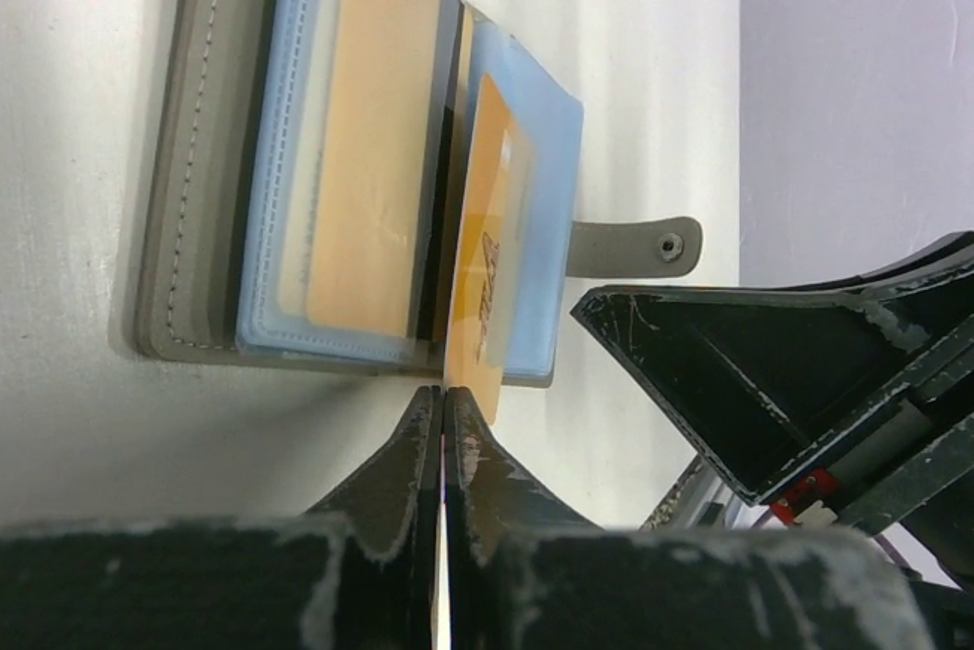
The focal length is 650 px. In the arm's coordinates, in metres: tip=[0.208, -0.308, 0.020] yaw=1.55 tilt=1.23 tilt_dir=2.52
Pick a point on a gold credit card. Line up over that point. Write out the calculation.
Gold credit card: pixel (501, 154)
Going straight down, the gripper lands at: (385, 396)
Error right in the picture ≈ 0.024 m
Error up in the picture ≈ 0.063 m
Picture right, in the arm's axes = (cos(yaw), sin(yaw)) = (cos(1.55), sin(1.55)) = (0.021, 1.000)
Picture up, in the arm's axes = (-sin(yaw), cos(yaw)) = (-1.000, 0.021)
Move = error right × picture right + error up × picture up = 0.024 × (0.021, 1.000) + 0.063 × (-1.000, 0.021) = (-0.062, 0.025) m
Goal = tip + move = (0.208, -0.308) + (-0.062, 0.025) = (0.146, -0.283) m
Length of the move = √((-0.062)² + 0.025²) = 0.067 m
Lined up before the move (within 0.02 m)? 0.067 ≥ 0.02, so no
